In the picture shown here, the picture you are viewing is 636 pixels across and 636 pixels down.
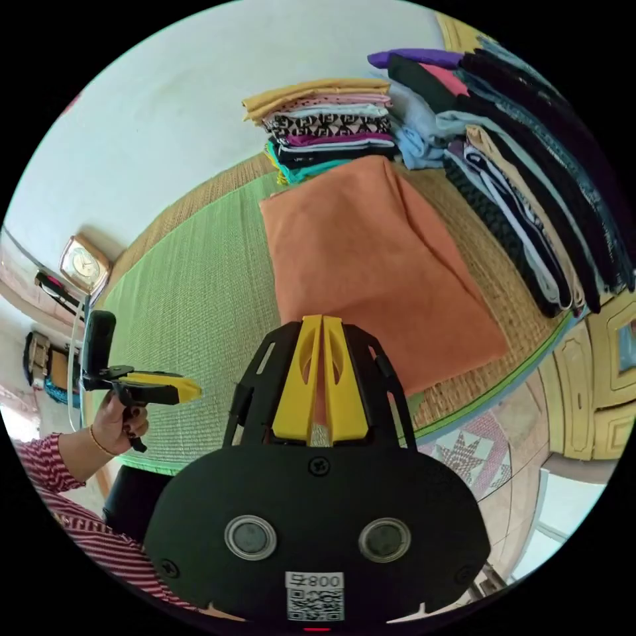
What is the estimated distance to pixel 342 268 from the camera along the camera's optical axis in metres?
0.205

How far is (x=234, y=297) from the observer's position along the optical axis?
31.6cm

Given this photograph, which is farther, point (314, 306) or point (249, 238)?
point (249, 238)

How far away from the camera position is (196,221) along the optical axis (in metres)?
0.459

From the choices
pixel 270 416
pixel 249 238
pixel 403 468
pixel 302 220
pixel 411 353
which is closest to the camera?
pixel 403 468

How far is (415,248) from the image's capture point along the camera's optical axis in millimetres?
208

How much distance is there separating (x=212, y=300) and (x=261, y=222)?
20.4 centimetres

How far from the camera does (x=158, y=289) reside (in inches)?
15.33

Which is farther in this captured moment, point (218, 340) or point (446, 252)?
point (218, 340)

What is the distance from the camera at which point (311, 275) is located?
209 mm

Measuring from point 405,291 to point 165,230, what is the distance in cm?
81.8

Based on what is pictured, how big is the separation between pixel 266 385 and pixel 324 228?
0.224 m

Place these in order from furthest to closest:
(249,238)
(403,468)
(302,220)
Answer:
1. (249,238)
2. (302,220)
3. (403,468)

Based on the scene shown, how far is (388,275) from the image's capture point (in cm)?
19.7

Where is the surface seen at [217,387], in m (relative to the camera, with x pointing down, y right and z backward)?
(0.104, -0.163, -0.265)

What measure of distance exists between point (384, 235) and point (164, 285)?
526 millimetres

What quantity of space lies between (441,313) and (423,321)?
2.7cm

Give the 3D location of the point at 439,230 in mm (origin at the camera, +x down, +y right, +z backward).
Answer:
(-132, 175, -212)

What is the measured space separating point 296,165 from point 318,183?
0.175 meters

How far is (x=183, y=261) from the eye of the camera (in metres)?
0.399

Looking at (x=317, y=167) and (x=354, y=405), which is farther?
(x=317, y=167)

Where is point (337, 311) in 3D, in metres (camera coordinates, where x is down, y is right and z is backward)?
(-0.012, 0.021, -0.190)

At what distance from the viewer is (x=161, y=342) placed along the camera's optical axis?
1.060 feet
